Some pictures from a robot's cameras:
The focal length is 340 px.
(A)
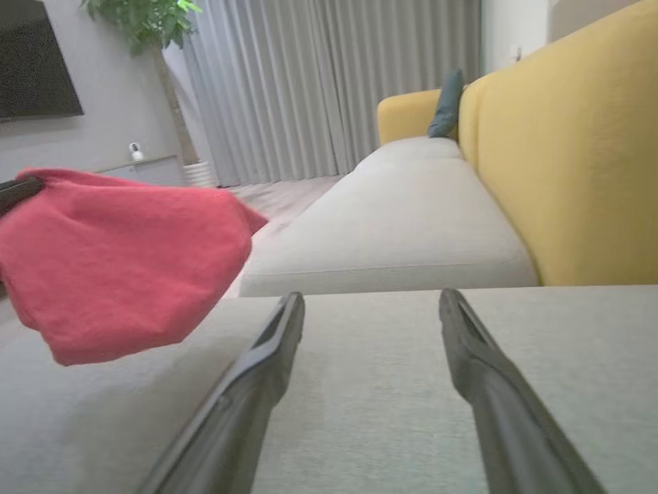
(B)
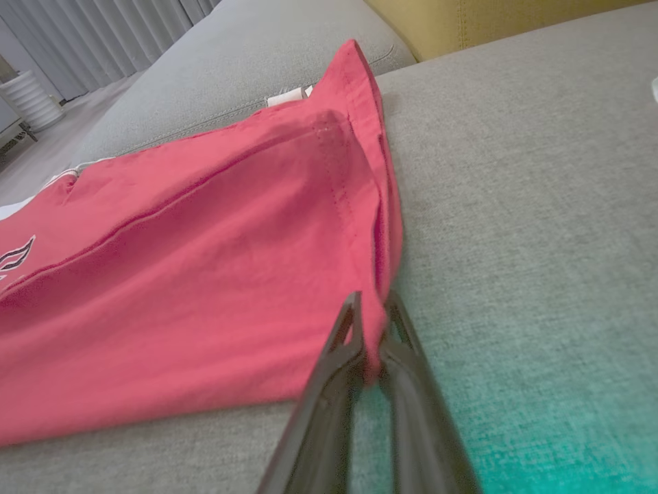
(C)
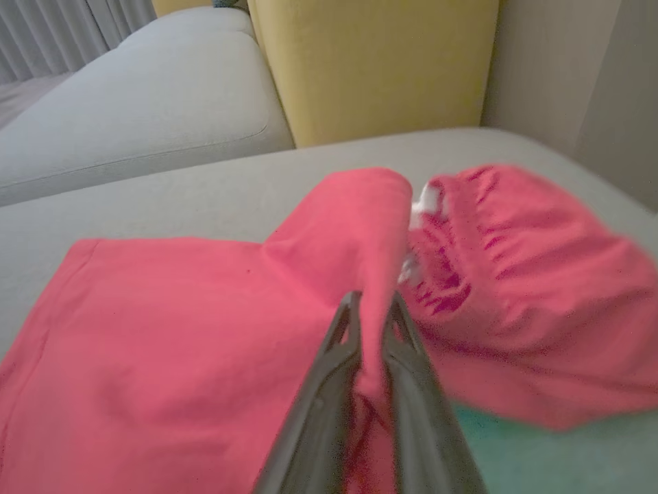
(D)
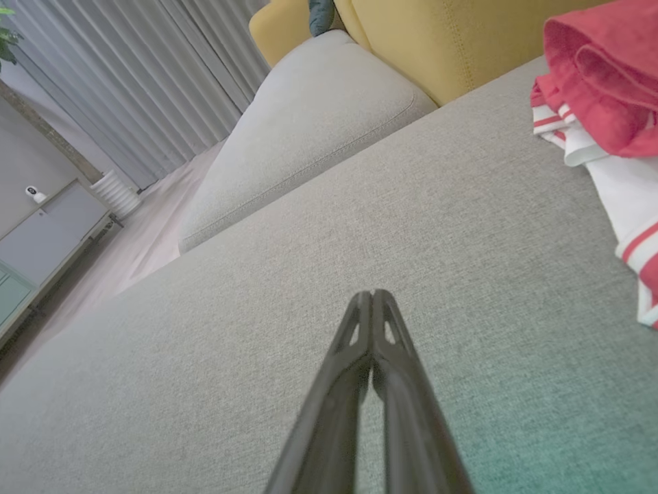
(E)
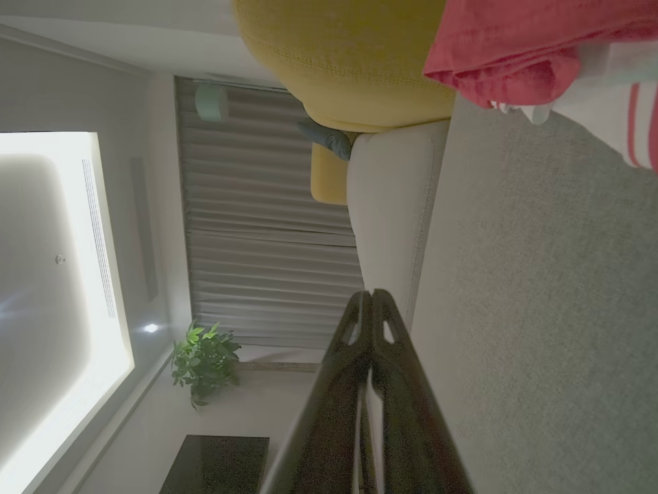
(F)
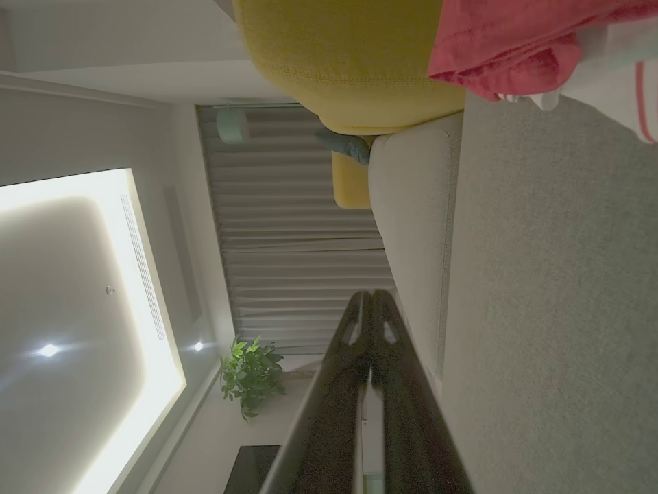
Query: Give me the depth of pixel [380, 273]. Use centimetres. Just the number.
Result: 402.0
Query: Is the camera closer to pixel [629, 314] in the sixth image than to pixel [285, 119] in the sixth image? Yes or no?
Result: Yes
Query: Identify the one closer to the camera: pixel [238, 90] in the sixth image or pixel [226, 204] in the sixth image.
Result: pixel [238, 90] in the sixth image
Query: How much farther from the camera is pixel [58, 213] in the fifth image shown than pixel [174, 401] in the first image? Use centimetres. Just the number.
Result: 220.7
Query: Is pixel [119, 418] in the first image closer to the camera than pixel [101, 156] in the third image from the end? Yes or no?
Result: Yes
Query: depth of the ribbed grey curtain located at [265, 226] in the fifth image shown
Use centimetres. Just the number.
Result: 392.8
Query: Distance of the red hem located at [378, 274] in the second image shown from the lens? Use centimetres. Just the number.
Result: 10.3
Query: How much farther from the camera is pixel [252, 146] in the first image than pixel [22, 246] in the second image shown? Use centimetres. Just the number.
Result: 375.2
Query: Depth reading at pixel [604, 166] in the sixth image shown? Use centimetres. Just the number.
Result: 14.4
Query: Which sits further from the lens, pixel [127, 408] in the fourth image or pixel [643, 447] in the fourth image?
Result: pixel [127, 408] in the fourth image
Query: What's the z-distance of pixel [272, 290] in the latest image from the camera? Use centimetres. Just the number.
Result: 417.7
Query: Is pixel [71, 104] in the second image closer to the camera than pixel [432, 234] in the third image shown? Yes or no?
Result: No
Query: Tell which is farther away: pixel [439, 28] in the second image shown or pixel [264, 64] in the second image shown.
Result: pixel [264, 64] in the second image shown
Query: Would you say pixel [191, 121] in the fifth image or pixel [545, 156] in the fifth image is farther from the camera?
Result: pixel [191, 121] in the fifth image
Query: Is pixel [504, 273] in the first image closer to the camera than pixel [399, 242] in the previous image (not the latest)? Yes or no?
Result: Yes
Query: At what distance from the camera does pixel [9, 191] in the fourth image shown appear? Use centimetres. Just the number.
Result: 258.4
